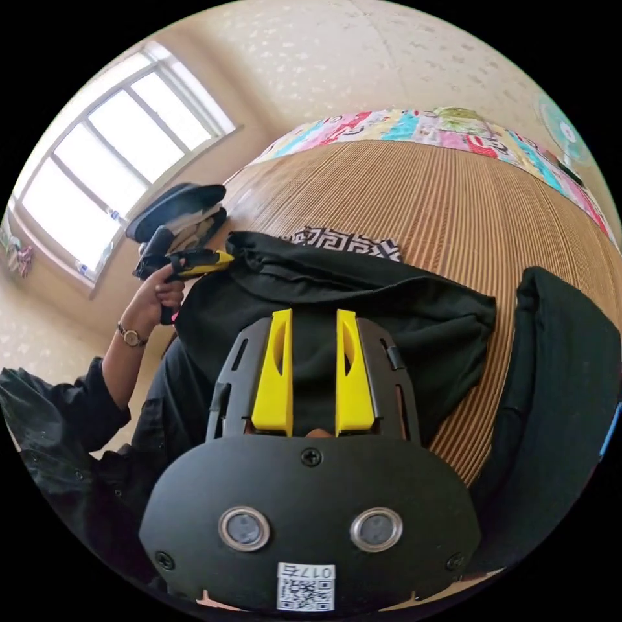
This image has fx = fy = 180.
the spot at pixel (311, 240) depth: 38.5 cm.
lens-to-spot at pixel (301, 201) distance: 49.2 cm.
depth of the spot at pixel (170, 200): 46.6 cm.
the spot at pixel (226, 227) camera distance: 64.4 cm.
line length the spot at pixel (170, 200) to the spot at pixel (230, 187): 62.6 cm.
